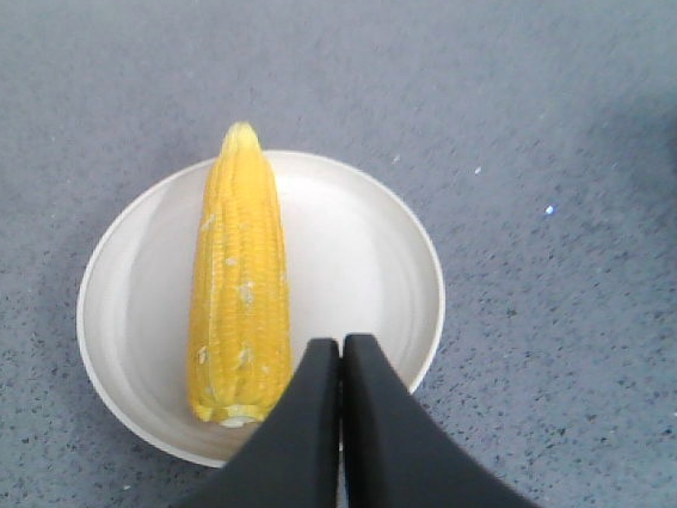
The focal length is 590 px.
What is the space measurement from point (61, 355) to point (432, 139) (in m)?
0.278

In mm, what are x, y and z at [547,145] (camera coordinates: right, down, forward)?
(151, -79, 425)

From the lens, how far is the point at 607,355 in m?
0.332

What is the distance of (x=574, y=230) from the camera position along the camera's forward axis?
381 mm

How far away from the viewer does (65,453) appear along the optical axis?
296 millimetres

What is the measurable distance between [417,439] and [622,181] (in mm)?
381

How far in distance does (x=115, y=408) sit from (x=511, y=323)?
0.215m

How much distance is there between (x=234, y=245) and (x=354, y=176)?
0.101 metres

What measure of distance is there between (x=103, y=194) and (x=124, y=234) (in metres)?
0.060

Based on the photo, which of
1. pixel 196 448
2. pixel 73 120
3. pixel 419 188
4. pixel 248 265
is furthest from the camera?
pixel 73 120

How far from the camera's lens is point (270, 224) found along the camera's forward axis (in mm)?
322

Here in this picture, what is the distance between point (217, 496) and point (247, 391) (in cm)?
21.0

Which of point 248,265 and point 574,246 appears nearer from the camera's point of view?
point 248,265

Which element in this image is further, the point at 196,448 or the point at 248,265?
the point at 248,265

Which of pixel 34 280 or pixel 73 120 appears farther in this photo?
pixel 73 120

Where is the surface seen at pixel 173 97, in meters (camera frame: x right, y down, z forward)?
(-0.125, -0.119, 0.443)

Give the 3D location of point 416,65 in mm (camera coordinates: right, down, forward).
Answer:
(63, -154, 474)

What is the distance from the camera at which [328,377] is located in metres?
0.102

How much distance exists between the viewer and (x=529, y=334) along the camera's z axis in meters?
0.339

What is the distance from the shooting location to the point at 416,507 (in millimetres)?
66

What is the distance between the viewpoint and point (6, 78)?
0.452 m

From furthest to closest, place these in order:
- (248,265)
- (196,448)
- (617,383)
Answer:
(617,383) → (248,265) → (196,448)

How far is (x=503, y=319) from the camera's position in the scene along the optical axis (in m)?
0.343
